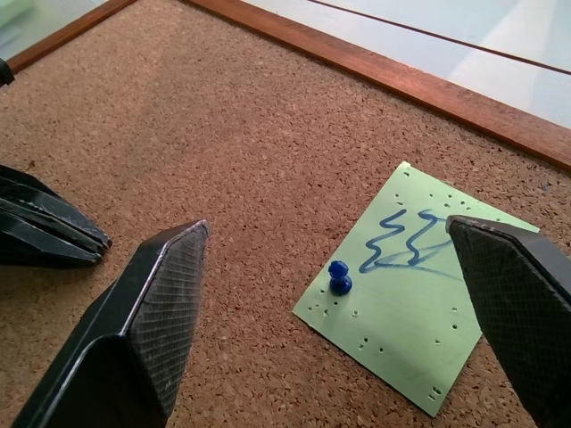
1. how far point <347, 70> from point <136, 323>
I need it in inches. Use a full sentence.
The distance from point <347, 70> to point <136, 323> is 6.5 in.
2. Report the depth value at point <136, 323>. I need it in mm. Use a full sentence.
In this image, the depth of point <136, 323> is roughly 60 mm.
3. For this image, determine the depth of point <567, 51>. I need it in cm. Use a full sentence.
From the viewpoint of this photo, point <567, 51> is 17.9 cm away.
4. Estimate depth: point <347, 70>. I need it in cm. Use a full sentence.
The estimated depth of point <347, 70> from the camera is 18.1 cm.
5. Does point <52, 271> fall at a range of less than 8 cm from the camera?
no
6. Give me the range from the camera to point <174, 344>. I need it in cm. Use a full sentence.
Point <174, 344> is at a depth of 7.2 cm.
